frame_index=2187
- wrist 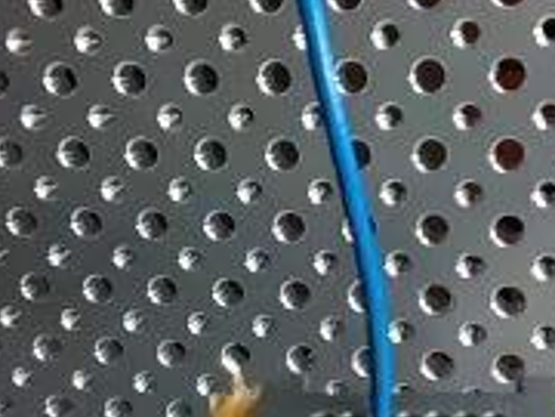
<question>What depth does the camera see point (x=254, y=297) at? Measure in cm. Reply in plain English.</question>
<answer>26.6 cm.</answer>
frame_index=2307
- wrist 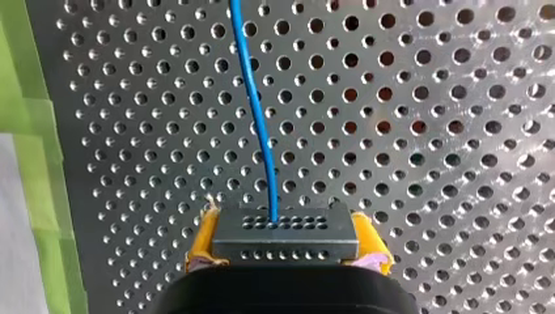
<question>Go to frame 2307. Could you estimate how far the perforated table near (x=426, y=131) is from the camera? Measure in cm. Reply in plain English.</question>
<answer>Estimated at 23.6 cm.</answer>
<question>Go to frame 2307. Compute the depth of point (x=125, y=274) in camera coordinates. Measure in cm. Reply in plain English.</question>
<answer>Maybe 32.6 cm.</answer>
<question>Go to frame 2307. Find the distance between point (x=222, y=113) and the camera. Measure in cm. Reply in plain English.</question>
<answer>About 26.0 cm.</answer>
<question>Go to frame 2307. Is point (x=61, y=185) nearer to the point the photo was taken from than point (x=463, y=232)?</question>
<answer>No</answer>
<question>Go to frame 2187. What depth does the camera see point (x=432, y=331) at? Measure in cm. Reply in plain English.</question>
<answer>It's about 25.3 cm away.</answer>
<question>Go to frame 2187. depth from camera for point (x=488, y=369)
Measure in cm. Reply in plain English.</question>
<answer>About 25.2 cm.</answer>
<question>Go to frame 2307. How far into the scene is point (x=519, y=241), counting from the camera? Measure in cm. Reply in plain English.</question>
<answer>24.6 cm.</answer>
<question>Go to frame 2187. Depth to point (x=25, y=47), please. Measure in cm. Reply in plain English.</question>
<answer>Around 26.8 cm.</answer>
